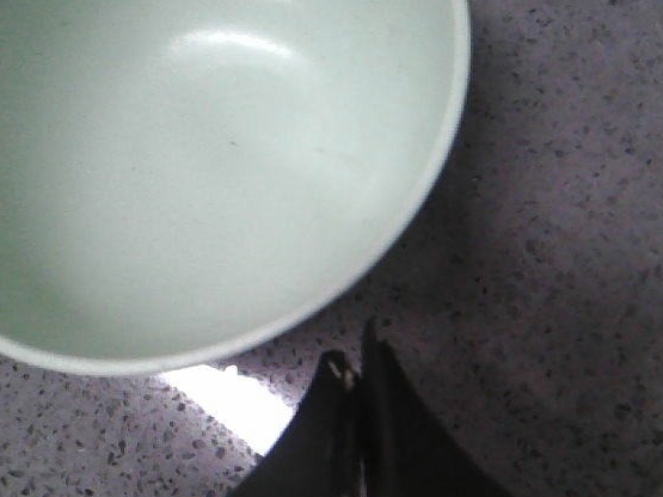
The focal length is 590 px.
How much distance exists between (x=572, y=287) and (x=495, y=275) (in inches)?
0.80

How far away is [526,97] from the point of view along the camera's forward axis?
0.562 feet

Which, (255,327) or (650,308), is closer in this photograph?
(255,327)

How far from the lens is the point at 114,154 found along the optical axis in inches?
6.80

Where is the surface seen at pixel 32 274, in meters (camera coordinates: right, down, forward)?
(-0.070, 0.006, 0.142)

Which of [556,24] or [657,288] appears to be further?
[556,24]

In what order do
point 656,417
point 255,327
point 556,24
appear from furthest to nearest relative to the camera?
1. point 556,24
2. point 656,417
3. point 255,327

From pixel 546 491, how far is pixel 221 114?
0.444ft

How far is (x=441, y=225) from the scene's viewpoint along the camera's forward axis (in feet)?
0.54

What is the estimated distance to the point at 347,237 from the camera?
15.9 cm

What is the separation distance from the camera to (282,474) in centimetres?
7.4

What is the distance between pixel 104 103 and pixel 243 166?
1.74 inches

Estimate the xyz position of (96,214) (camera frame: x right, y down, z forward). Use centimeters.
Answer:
(-6.5, -0.9, 16.5)

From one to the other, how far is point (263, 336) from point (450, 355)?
7.2cm

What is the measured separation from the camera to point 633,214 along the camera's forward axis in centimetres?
15.9

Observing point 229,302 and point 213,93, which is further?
point 213,93

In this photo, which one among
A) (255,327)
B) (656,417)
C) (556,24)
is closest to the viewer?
(255,327)

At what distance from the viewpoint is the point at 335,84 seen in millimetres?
168

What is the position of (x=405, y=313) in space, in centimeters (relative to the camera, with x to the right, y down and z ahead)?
(2.0, 1.8, 16.1)

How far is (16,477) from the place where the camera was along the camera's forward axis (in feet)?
0.54

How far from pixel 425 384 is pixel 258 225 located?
0.06 meters

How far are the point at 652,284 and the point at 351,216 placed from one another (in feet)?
0.27

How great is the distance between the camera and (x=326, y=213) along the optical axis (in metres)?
0.17
